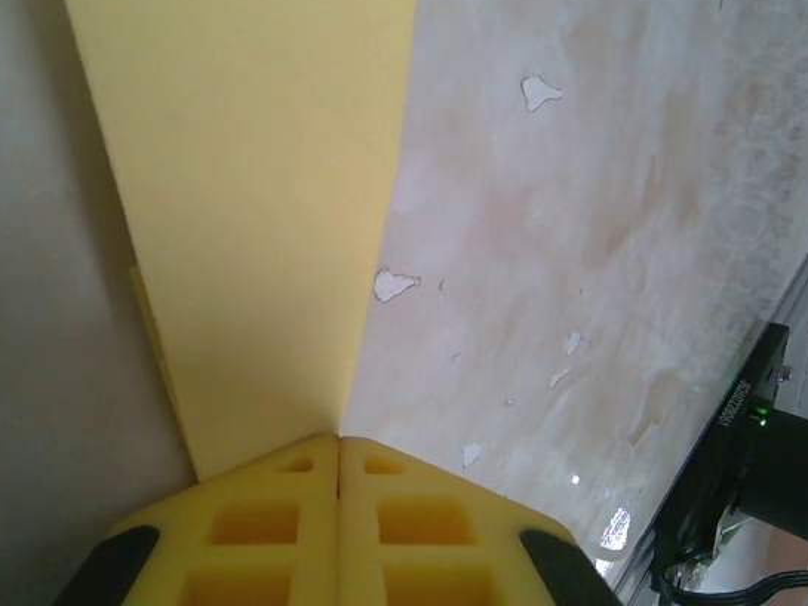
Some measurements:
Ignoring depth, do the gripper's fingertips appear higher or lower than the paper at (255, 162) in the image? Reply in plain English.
The gripper's fingertips are lower in the image.

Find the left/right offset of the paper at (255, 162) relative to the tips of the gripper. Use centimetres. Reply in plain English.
The horizontal offset in the image from the tool tip to the paper at (255, 162) is 1.0 centimeters to the left.

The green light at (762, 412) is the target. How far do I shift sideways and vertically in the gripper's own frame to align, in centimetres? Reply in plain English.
The in-plane displacement from the gripper axis to the green light at (762, 412) amounts to 24.0 centimeters to the right and 15.0 centimeters down.

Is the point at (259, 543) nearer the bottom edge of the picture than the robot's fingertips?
Yes.

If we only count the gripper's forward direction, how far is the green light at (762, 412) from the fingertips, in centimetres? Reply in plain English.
The along-axis distance from the fingertips to the green light at (762, 412) works out to 18.5 centimeters.

